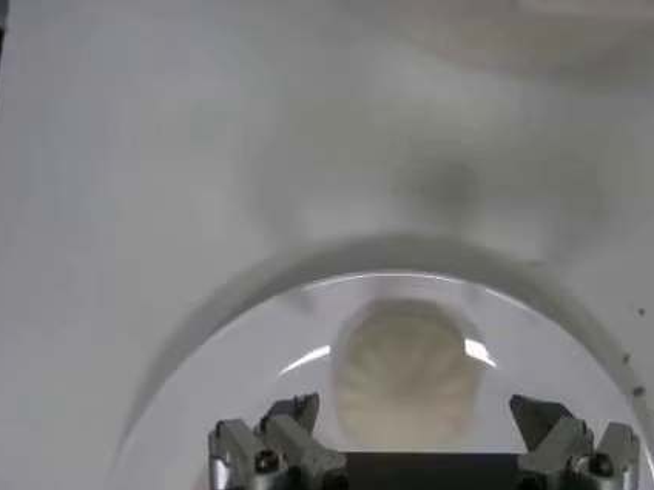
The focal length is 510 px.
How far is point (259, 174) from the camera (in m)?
0.302
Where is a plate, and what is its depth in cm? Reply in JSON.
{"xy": [173, 432], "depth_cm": 27.7}
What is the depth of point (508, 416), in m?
0.301
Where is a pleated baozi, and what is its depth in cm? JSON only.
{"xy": [403, 372], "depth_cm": 29.4}
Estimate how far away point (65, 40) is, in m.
0.297
